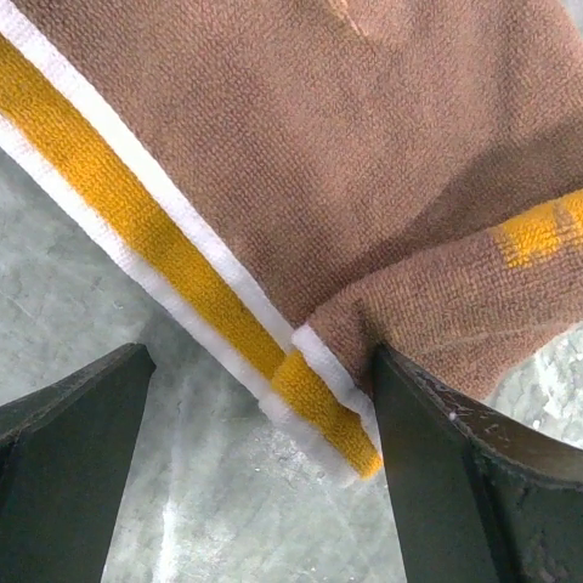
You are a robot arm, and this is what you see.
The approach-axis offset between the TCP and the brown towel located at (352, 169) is 1.2 in.
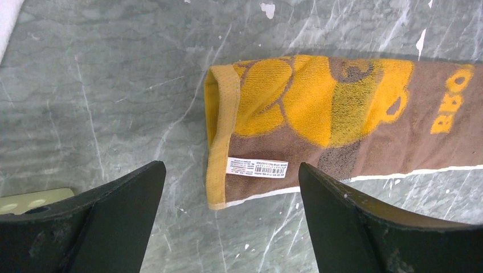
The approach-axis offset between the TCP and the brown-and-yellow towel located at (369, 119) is 3.5 in.
